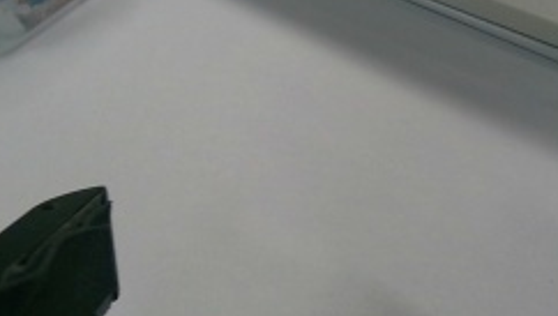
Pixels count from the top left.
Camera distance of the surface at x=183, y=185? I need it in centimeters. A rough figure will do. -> The camera is 18 cm from the surface at x=183, y=185.
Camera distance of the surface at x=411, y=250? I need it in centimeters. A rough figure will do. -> The camera is 15 cm from the surface at x=411, y=250.
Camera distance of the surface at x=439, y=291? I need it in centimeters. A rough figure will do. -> The camera is 14 cm from the surface at x=439, y=291.
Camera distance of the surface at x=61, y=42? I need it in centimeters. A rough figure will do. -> The camera is 24 cm from the surface at x=61, y=42.
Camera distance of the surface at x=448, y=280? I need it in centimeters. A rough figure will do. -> The camera is 14 cm from the surface at x=448, y=280.
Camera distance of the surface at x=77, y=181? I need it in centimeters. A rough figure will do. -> The camera is 19 cm from the surface at x=77, y=181.
